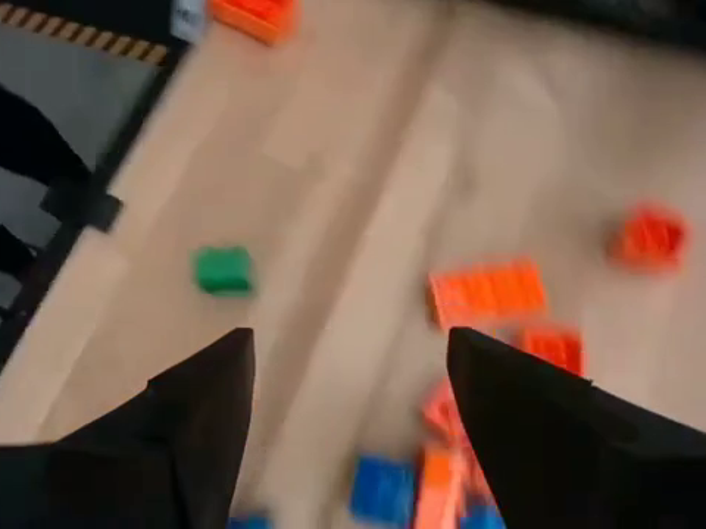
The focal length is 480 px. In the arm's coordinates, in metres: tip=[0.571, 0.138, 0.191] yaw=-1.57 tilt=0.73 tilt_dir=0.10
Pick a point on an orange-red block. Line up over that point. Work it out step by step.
Orange-red block: pixel (266, 24)
Spot straight below the gripper: (360, 411)
Gap right in the image ≈ -0.058 m
Gap up in the image ≈ 0.273 m
Image right, in the arm's axes = (cos(yaw), sin(yaw)) = (cos(-1.57), sin(-1.57)) = (0.001, -1.000)
Image up, in the arm's axes = (-sin(yaw), cos(yaw)) = (1.000, 0.001)
Move = gap right * image right + gap up * image up = -0.058 * (0.001, -1.000) + 0.273 * (1.000, 0.001) = (0.273, 0.058) m
New position = tip + move = (0.571, 0.138) + (0.273, 0.058) = (0.844, 0.196) m
Length of the move = sqrt(0.273^2 + 0.058^2) = 0.279 m
Lined up before moving (within 0.02 m)? 0.279 >= 0.02, so no
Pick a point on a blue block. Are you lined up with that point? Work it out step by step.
Blue block: pixel (384, 482)
Spot straight below the gripper: (360, 411)
Gap right in the image ≈ 0.012 m
Gap up in the image ≈ -0.037 m
Image right, in the arm's axes = (cos(yaw), sin(yaw)) = (cos(-1.57), sin(-1.57)) = (0.001, -1.000)
Image up, in the arm's axes = (-sin(yaw), cos(yaw)) = (1.000, 0.001)
Move = gap right * image right + gap up * image up = 0.012 * (0.001, -1.000) + (-0.037) * (1.000, 0.001) = (-0.037, -0.012) m
New position = tip + move = (0.571, 0.138) + (-0.037, -0.012) = (0.534, 0.126) m
Length of the move = sqrt((-0.037)^2 + (-0.012)^2) = 0.039 m
Lined up (within 0.02 m)? 0.039 >= 0.02, so no
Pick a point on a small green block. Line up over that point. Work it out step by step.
Small green block: pixel (224, 263)
Spot straight below the gripper: (360, 411)
Gap right in the image ≈ -0.077 m
Gap up in the image ≈ 0.082 m
Image right, in the arm's axes = (cos(yaw), sin(yaw)) = (cos(-1.57), sin(-1.57)) = (0.001, -1.000)
Image up, in the arm's axes = (-sin(yaw), cos(yaw)) = (1.000, 0.001)
Move = gap right * image right + gap up * image up = -0.077 * (0.001, -1.000) + 0.082 * (1.000, 0.001) = (0.082, 0.077) m
New position = tip + move = (0.571, 0.138) + (0.082, 0.077) = (0.653, 0.215) m
Length of the move = sqrt(0.082^2 + 0.077^2) = 0.112 m
Lined up before moving (within 0.02 m)? 0.112 >= 0.02, so no
